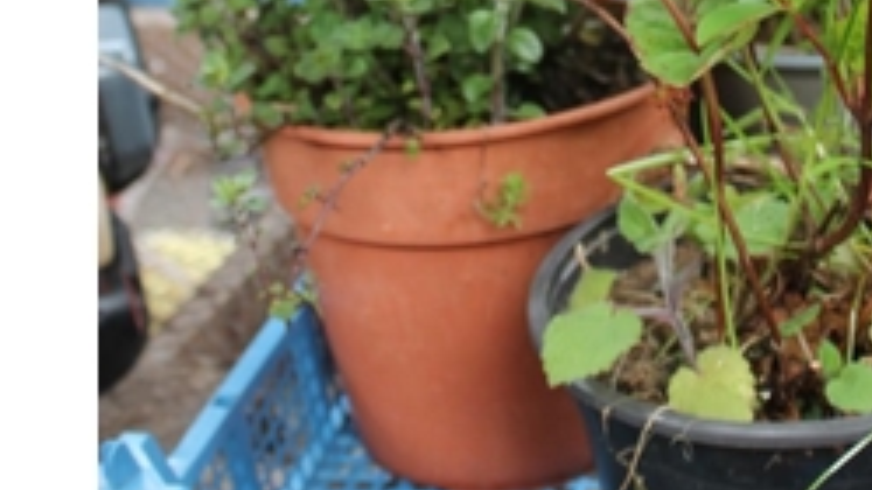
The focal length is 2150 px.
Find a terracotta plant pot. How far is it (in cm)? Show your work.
Location: (453, 281)
Opposite edges: (432, 484), (471, 131)
Apparent size = √((471 - 432)² + (484 - 131)²) = 355 px
True size ≈ 16.4 cm
Depth = focal length × true size / apparent size = 2150 × 16.4 / 355 = 99.3 cm
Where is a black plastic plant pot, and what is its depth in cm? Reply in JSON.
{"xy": [775, 460], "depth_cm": 84.5}
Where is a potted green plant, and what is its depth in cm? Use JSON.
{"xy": [404, 117], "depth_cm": 100.2}
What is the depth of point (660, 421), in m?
0.843
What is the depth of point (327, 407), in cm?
110.1
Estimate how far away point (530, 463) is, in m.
1.024
